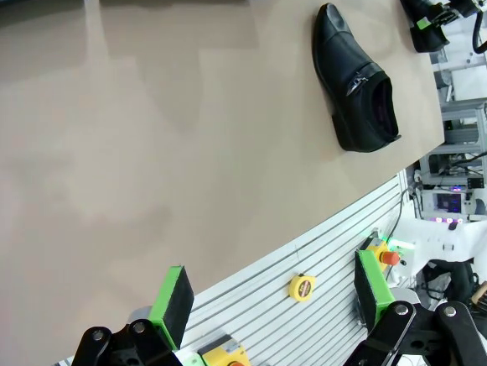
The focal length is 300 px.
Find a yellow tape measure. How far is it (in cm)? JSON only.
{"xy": [302, 287], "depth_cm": 64.1}
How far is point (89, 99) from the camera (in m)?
0.28
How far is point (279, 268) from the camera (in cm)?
63.0
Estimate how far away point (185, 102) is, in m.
0.35
